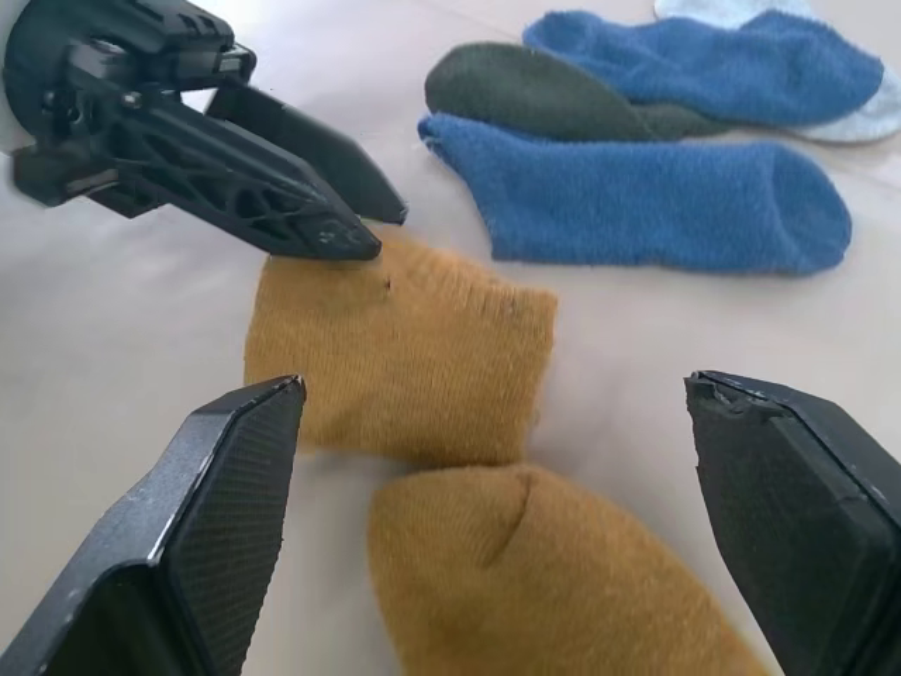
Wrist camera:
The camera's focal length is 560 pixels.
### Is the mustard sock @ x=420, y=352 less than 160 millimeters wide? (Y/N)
Y

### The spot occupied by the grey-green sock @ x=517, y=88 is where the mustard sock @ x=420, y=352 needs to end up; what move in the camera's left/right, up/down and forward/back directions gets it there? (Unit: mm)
right: 41 millimeters, up: 119 millimeters, forward: 101 millimeters

